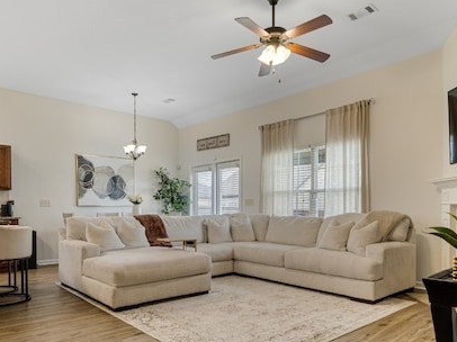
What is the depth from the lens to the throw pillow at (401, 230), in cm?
425.0
